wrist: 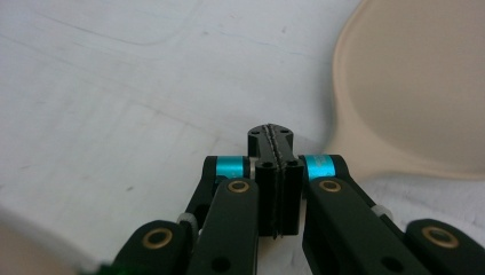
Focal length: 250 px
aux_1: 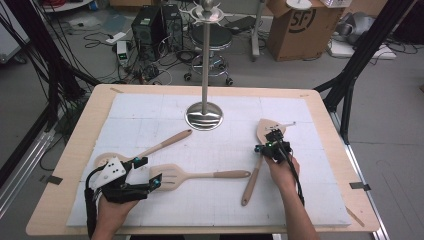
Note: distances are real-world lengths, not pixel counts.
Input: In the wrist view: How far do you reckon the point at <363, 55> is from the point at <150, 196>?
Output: A string stretched from the point at <363, 55> to the point at <150, 196> would measure 5.1 inches.
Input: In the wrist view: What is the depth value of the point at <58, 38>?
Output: The estimated depth of the point at <58, 38> from the camera is 6.8 inches.
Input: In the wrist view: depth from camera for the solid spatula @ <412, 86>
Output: The camera depth at the solid spatula @ <412, 86> is 4.6 inches.
